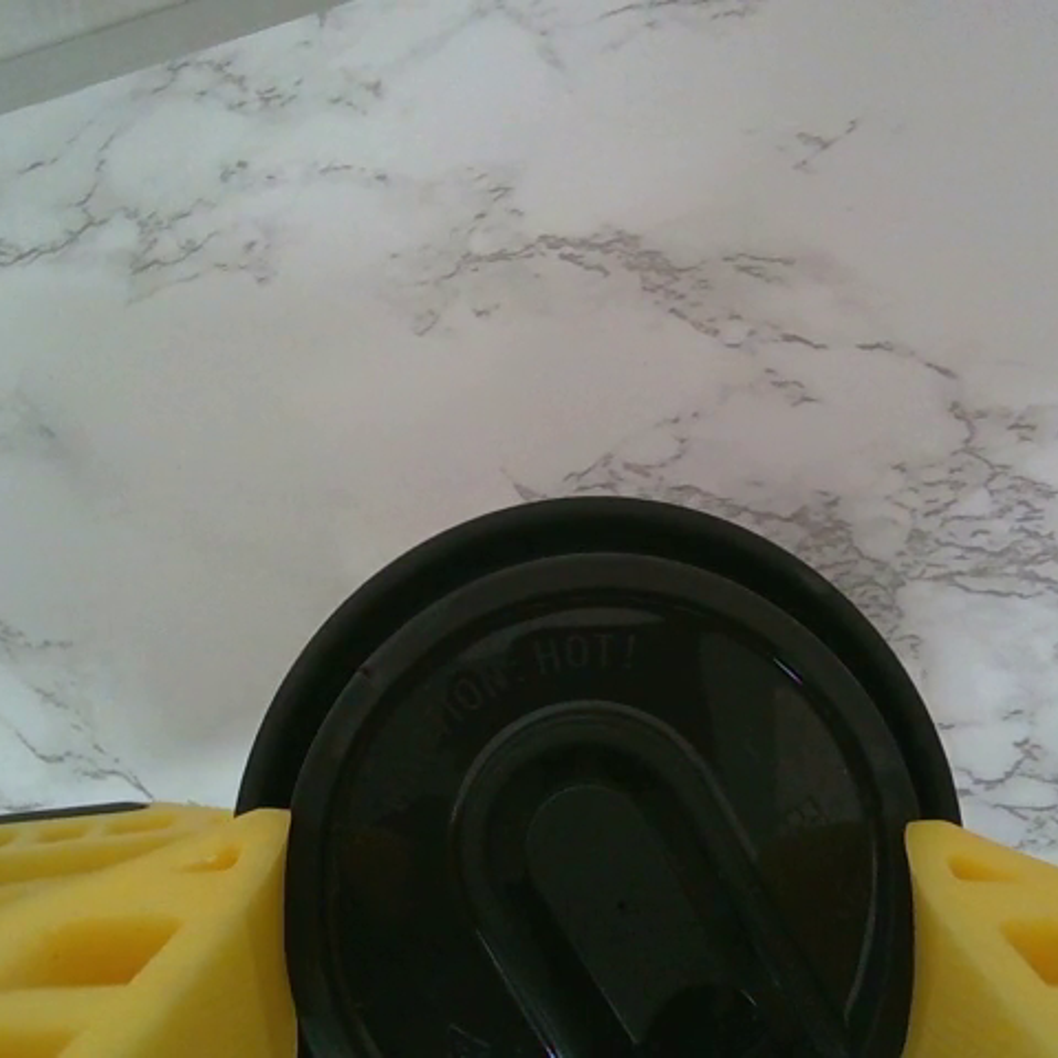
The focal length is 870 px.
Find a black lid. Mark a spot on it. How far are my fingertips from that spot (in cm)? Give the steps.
Where the fingertips would meet: at (595, 871), depth ~ 9.3 cm
Black lid: at (602, 765), depth ~ 9.4 cm
Forward = object depth - fingertip depth = 9.4 - 9.3 = 0.1 cm
Right of the fingertips ~ 0.1 cm
Down from the fingertips ~ -1.1 cm
Total distance = sqrt(forward**2 + right**2 + down**2) = sqrt(0.1**2 + 0.1**2 + (-1.1)**2) = 1.1 cm
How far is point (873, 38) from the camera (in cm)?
17.9
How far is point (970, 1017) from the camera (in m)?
0.070
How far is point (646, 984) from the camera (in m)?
0.092
